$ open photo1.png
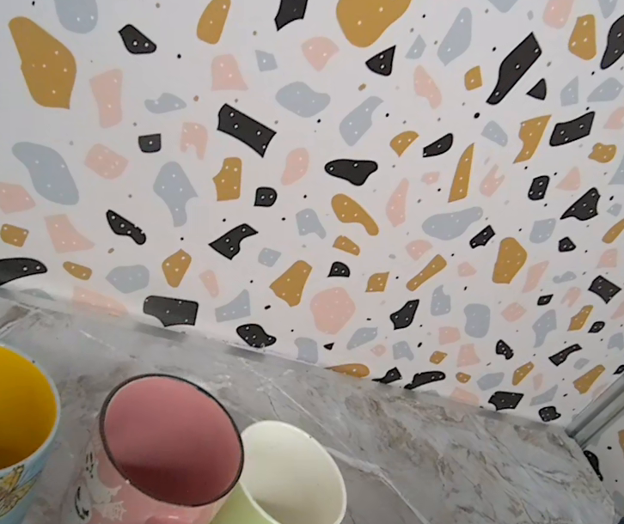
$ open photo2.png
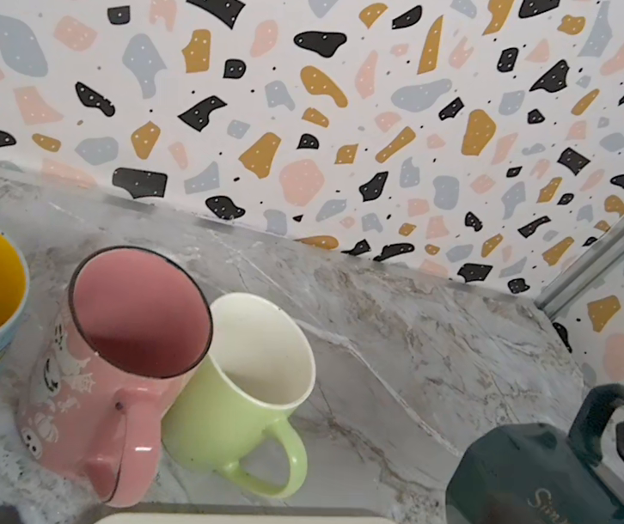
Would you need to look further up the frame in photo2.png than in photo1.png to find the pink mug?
Yes.

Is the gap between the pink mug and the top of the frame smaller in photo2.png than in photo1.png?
Yes.

